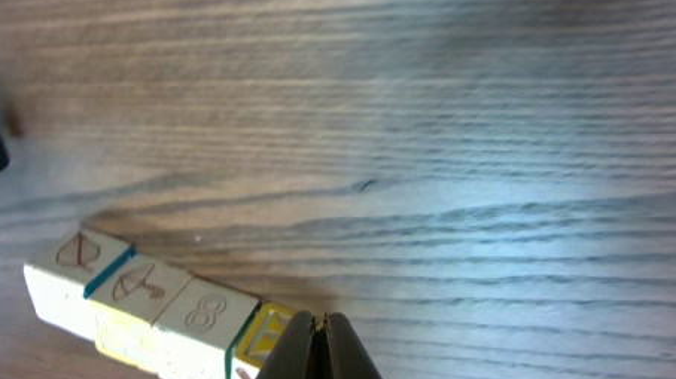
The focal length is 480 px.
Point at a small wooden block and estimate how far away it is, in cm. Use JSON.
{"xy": [72, 268], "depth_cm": 19.2}
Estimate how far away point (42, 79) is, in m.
0.18
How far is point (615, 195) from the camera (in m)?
0.13
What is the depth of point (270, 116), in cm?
15.4
